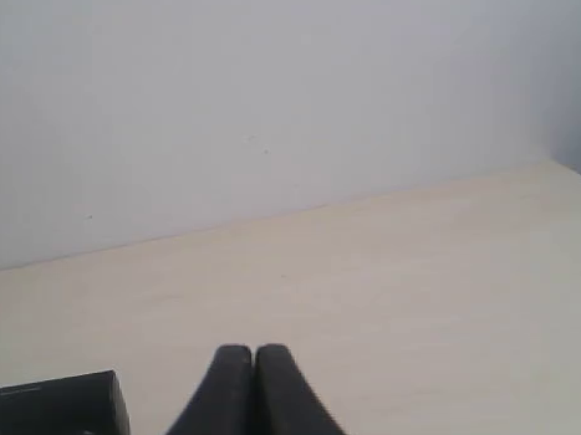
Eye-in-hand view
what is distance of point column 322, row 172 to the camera 663 millimeters
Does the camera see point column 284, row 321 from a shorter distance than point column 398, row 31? Yes
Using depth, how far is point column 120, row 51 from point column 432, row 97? 317 millimeters
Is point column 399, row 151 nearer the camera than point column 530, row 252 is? No
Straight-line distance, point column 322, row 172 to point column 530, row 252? 222 millimeters
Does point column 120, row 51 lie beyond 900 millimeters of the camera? No
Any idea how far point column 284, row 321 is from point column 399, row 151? 262 millimeters
